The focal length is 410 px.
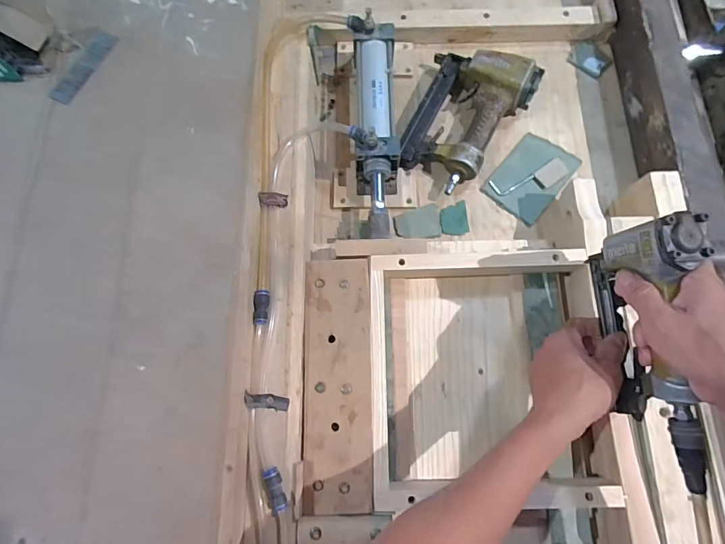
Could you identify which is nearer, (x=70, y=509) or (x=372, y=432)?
(x=70, y=509)

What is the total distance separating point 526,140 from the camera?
2.044 ft

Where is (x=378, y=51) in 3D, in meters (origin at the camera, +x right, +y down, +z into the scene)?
(0.023, -0.318, 0.586)

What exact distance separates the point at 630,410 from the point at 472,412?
169 millimetres

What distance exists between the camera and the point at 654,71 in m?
0.56

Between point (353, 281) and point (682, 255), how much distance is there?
0.33 meters

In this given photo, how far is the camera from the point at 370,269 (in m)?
0.51

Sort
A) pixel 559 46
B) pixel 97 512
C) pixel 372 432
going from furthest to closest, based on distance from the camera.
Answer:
pixel 559 46
pixel 372 432
pixel 97 512

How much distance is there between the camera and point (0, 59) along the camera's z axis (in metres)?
0.46

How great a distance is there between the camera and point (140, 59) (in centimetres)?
48.6

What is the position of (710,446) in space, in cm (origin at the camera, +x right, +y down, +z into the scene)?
(37.5, 18.8, 43.8)

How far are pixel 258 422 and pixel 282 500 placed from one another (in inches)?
3.21

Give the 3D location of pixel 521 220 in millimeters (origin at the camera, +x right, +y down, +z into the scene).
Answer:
(232, -75, 593)

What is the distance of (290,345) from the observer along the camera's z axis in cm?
46.6

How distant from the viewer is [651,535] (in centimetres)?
42.5

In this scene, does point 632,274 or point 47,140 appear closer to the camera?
point 632,274

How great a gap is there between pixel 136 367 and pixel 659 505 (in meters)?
0.56

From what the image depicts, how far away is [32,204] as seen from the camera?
431mm

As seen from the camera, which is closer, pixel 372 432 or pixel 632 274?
pixel 632 274

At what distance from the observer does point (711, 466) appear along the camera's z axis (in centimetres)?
43.5

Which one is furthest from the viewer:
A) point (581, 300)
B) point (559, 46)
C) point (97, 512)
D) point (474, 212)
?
point (559, 46)

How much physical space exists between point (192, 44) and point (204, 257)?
0.28 metres

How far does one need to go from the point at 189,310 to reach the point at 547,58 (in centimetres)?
66.2
